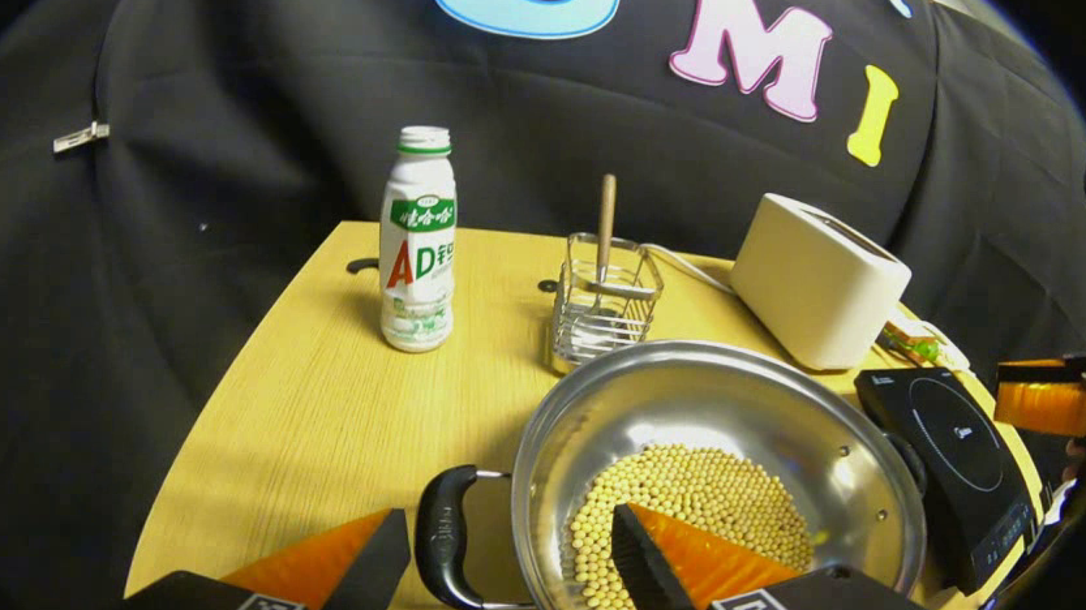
Question: Suppose the white toaster gets towed away from the white bottle located at 417,239. Which side of the white toaster is at the back, right or left? Format: JSON
Answer: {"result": "left"}

Question: Would pulling the white toaster toward the white bottle located at 417,239 mean dragging it to the left in the image? Format: JSON
Answer: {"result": "yes"}

Question: Which way should the camera turn, right or left, for the steel pot located at 717,395 to still be visible after whatever is at the centre of the current view has left the frame? Format: JSON
Answer: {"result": "right"}

